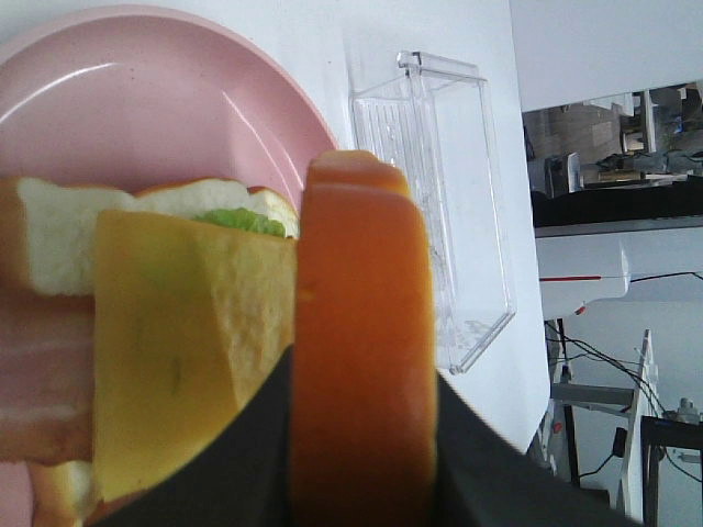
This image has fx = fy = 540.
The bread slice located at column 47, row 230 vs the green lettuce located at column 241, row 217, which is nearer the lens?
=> The closer one is the bread slice.
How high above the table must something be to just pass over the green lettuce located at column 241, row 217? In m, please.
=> Its top is 0.033 metres up.
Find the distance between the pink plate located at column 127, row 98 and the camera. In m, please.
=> About 0.198 metres.
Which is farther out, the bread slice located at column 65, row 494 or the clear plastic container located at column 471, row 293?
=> The clear plastic container is further away.
